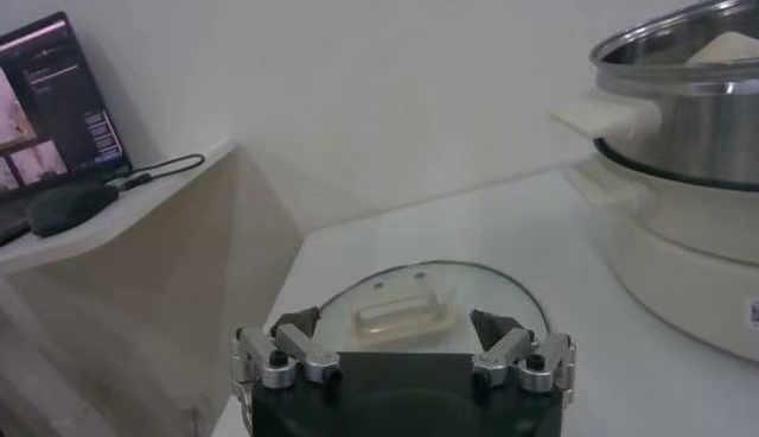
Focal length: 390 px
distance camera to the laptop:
65.8 cm.
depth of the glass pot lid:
37.8 cm.
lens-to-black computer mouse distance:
43.2 cm.
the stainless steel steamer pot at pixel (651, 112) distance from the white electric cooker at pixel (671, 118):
1.2 cm.
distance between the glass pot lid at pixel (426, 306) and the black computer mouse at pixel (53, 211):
42.4 cm.
